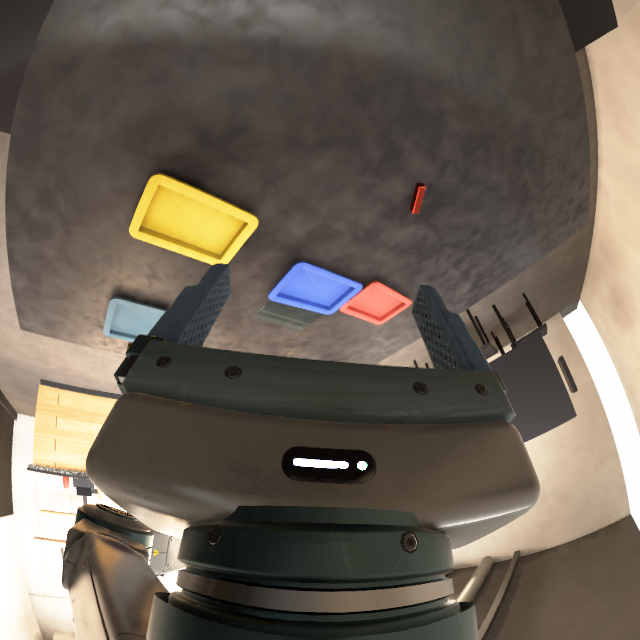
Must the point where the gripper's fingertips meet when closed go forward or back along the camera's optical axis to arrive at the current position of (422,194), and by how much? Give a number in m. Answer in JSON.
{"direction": "forward", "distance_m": 0.197}

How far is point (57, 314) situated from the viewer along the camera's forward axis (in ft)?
1.240

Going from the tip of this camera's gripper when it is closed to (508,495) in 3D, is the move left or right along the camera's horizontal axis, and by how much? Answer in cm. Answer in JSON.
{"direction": "right", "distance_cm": 4.0}

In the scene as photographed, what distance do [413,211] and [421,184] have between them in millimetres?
46

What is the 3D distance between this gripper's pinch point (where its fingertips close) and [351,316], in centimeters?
47.2

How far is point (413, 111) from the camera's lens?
0.259m

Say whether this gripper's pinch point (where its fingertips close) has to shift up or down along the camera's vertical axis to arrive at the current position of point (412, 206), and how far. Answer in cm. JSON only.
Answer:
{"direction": "up", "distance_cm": 14.9}

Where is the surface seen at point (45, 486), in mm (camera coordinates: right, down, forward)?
(-4177, 2534, 2316)

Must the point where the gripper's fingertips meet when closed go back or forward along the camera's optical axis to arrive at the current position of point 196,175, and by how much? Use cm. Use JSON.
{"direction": "forward", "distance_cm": 11.5}

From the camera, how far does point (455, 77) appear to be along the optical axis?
219mm

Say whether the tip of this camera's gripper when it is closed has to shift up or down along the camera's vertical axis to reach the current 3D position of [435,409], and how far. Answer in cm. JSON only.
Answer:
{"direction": "down", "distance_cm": 4.2}

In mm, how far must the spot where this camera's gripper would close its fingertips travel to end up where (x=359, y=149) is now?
234

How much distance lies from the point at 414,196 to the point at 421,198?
1.1cm

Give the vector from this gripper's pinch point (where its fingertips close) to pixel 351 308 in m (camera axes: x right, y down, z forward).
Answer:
(0.063, -0.005, 0.421)

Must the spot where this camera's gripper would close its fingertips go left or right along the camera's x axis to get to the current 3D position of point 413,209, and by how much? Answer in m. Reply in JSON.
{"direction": "right", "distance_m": 0.136}

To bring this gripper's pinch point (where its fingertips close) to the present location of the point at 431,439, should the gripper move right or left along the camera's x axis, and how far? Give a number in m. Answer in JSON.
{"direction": "right", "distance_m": 0.023}

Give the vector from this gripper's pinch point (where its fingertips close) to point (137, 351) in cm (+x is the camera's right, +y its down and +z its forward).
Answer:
(-6.5, 3.0, -7.9)

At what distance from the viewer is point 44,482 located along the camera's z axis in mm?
2338

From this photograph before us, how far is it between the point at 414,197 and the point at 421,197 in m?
0.010

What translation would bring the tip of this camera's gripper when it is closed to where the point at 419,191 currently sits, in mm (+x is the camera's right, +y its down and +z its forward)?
(137, -161, 191)
